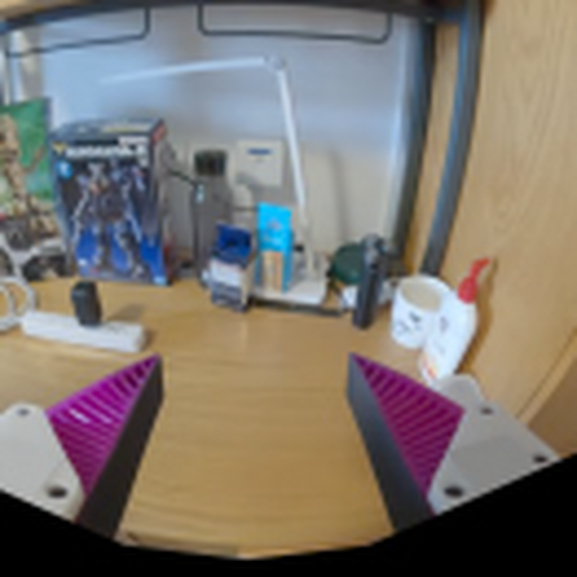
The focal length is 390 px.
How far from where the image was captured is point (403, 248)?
0.821 meters

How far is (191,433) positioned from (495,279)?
1.474 feet

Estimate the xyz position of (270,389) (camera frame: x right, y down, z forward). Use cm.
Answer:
(-2.2, 14.7, 54.3)

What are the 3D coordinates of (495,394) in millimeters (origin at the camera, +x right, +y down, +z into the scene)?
(284, 158, 459)

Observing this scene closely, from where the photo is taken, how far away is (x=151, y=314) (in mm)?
647

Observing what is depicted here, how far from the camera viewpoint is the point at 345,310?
693 mm

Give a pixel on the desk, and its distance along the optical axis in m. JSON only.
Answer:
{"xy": [240, 380], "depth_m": 0.552}

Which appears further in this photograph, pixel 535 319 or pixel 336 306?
pixel 336 306

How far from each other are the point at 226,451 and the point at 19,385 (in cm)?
32.9

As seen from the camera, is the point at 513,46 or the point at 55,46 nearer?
the point at 513,46

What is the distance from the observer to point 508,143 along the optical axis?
418 millimetres

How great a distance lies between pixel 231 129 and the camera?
702mm

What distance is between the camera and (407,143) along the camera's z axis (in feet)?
2.277

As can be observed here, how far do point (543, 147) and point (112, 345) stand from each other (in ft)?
2.150

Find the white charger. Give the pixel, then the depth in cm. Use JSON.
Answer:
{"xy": [103, 332], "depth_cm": 55.8}

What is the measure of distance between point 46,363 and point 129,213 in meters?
0.294

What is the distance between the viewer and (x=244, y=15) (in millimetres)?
558

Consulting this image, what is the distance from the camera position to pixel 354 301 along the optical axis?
64.3 cm

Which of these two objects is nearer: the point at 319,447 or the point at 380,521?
the point at 380,521
